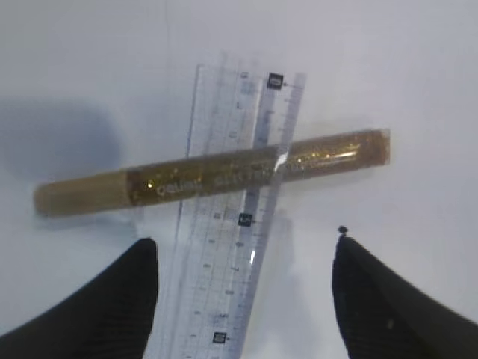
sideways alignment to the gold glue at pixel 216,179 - Left by 1.1 centimeters
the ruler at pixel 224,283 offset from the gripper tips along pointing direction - 2.1 centimeters
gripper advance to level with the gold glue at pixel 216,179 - 2.2 centimeters
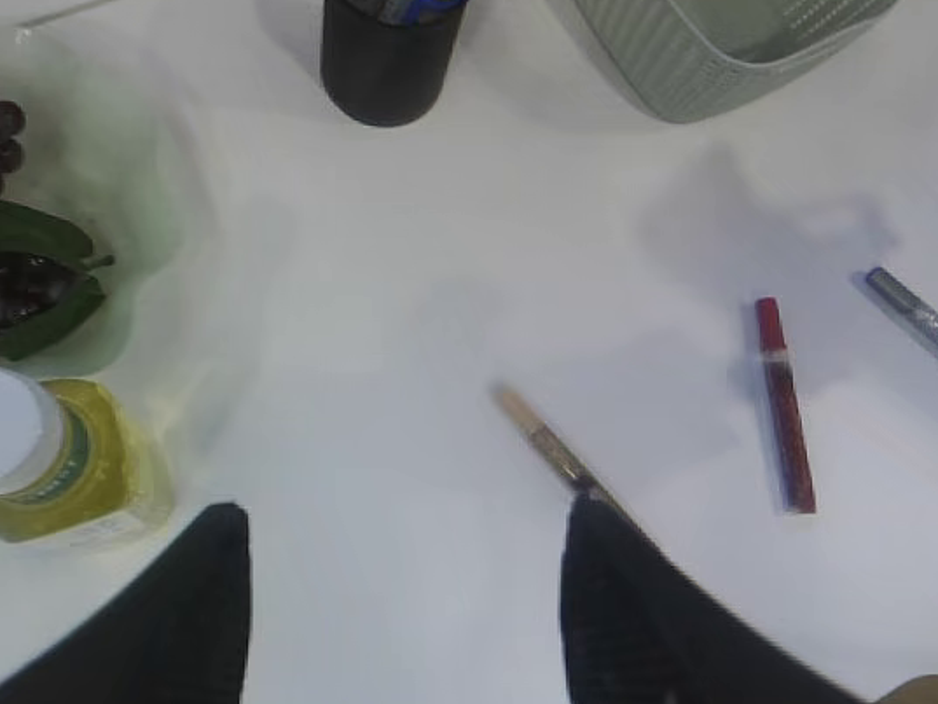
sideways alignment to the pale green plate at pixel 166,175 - Left by 13.0 centimeters
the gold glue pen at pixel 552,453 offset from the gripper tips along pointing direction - 33.7 centimeters
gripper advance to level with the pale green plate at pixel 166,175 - 37.8 centimeters
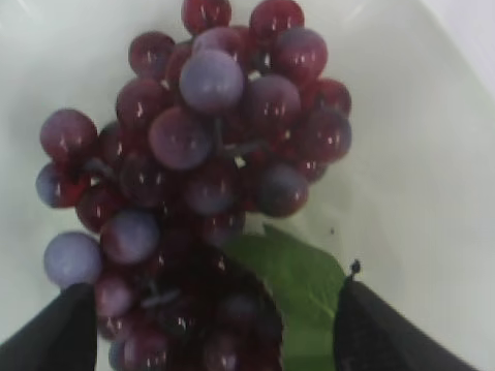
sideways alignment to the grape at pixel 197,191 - Left by 0.5 centimeters
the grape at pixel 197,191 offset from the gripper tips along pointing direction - 3.8 centimeters
